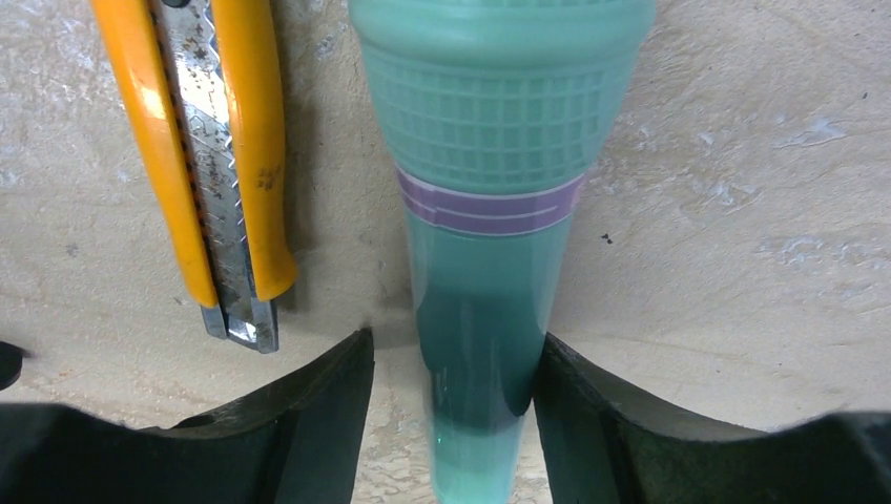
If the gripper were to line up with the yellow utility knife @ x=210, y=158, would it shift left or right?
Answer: left
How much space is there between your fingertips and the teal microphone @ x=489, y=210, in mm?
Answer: 75 millimetres
